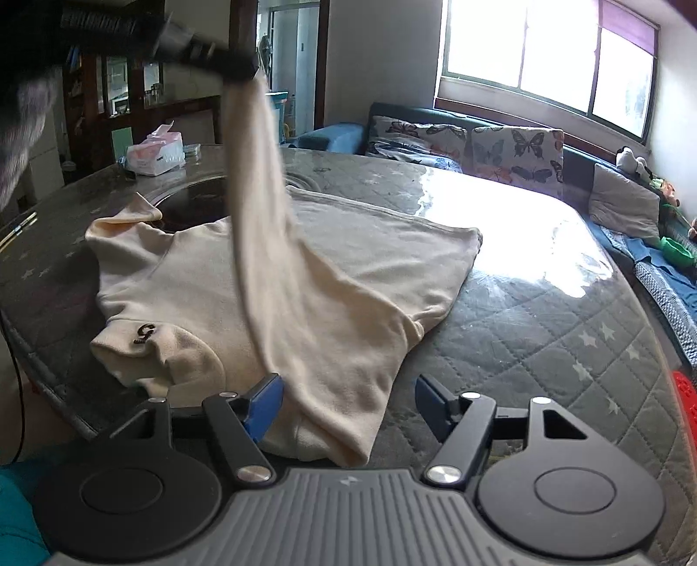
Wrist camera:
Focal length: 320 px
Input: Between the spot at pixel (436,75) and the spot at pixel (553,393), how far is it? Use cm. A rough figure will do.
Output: 223
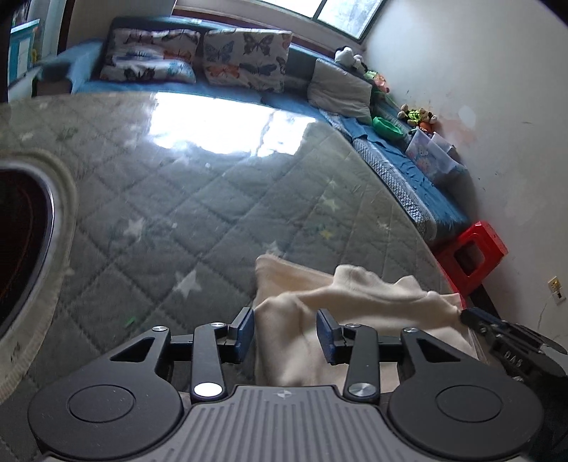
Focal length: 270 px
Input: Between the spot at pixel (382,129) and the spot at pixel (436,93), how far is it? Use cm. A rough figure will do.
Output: 69
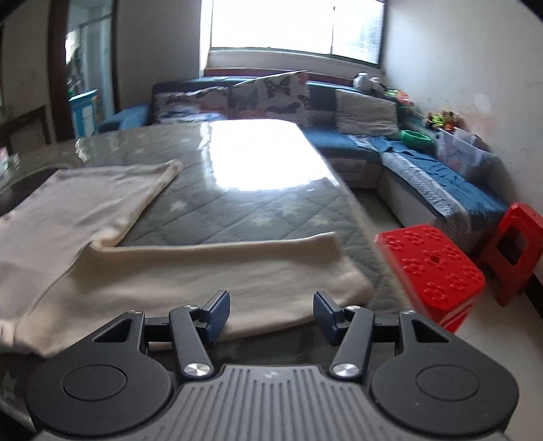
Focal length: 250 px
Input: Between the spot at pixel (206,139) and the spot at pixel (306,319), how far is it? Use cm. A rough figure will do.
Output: 44
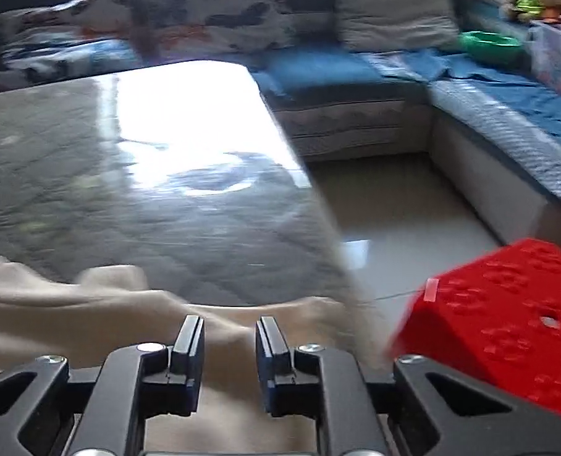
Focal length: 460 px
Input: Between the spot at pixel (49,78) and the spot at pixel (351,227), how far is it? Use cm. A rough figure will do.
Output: 120
